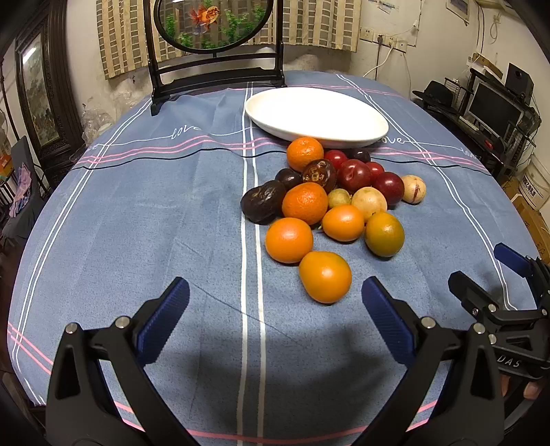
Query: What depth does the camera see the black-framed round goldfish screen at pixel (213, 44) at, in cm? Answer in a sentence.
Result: The black-framed round goldfish screen at pixel (213, 44) sits 38.5 cm from the camera.
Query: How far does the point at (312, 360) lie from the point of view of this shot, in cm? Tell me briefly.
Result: The scene depth at the point at (312, 360) is 12.3 cm.
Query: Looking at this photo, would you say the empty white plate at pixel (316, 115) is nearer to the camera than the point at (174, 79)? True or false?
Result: true
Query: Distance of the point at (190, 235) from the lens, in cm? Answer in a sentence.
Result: From the viewpoint of this photo, the point at (190, 235) is 19.3 cm away.
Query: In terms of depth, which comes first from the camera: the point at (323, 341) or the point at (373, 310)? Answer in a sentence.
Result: Of the point at (373, 310) and the point at (323, 341), the one nearer the lens is the point at (373, 310).
